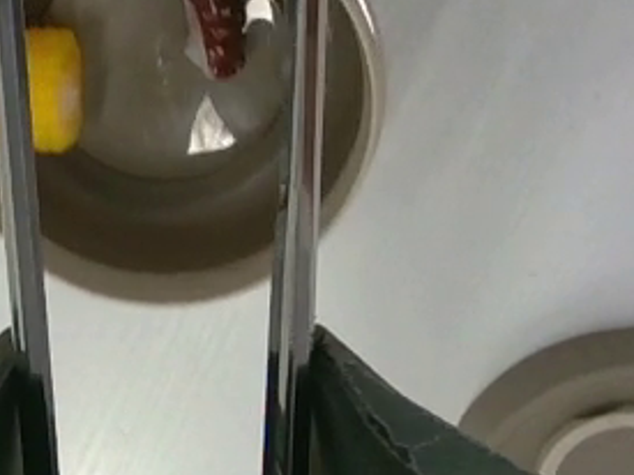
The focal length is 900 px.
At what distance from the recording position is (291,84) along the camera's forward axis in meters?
0.267

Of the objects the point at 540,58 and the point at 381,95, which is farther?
the point at 540,58

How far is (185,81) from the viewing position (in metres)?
0.268

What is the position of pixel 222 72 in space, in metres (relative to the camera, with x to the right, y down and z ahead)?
(-0.027, -0.046, 0.253)

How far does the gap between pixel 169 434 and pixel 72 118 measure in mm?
140

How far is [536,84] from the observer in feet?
0.942

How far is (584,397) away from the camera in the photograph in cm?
32.8

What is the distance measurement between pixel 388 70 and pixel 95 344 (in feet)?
0.449

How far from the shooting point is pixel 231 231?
286mm

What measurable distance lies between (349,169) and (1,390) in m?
0.157

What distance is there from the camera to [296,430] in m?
0.131

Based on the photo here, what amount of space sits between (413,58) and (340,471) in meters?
0.195

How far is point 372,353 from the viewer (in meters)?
0.327

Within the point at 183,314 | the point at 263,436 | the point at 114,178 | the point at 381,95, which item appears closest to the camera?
the point at 381,95

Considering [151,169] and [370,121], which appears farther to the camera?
[151,169]

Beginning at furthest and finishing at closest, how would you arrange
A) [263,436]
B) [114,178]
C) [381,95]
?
[263,436]
[114,178]
[381,95]

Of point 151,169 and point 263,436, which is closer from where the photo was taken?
point 151,169

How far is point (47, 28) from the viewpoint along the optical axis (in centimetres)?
24.0

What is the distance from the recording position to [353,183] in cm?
24.9

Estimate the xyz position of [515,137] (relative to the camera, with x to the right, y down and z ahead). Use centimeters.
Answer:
(6.1, -3.1, 29.5)

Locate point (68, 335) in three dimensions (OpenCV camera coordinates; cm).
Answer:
(-8.8, 3.5, 30.8)

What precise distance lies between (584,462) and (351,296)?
0.105 metres
